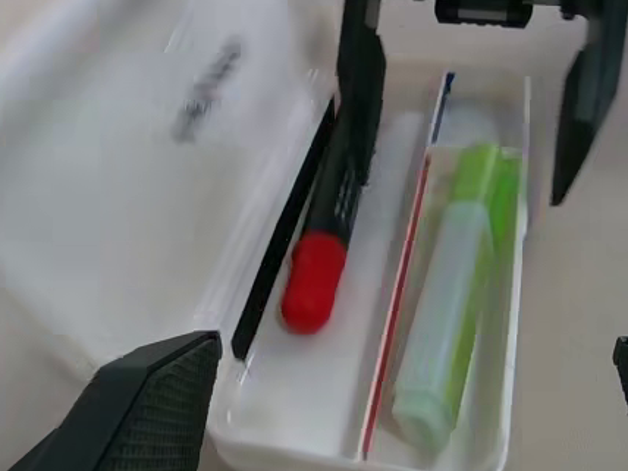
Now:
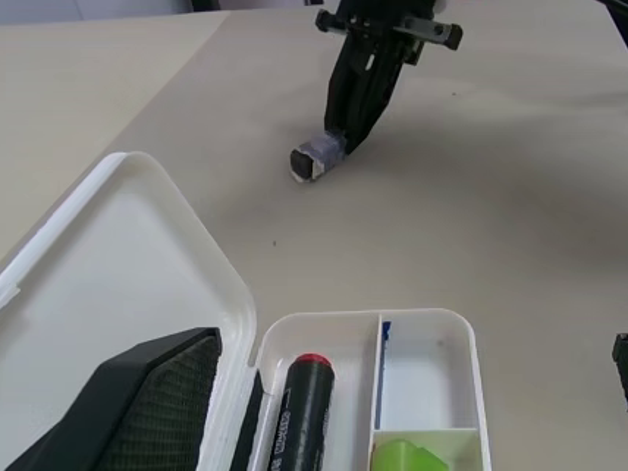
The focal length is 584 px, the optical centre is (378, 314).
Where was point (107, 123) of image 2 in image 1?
out of view
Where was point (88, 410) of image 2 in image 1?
on the gripper
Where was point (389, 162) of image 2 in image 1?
out of view
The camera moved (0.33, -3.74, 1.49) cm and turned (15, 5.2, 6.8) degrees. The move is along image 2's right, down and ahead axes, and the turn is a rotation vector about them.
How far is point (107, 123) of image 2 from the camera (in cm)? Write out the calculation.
In image 1: out of view, so can't triangulate
Depth by eye: about 46.8 cm
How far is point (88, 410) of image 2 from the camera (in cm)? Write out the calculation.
In image 1: it moves with the camera, so can't triangulate
Depth by eye: about 6.9 cm
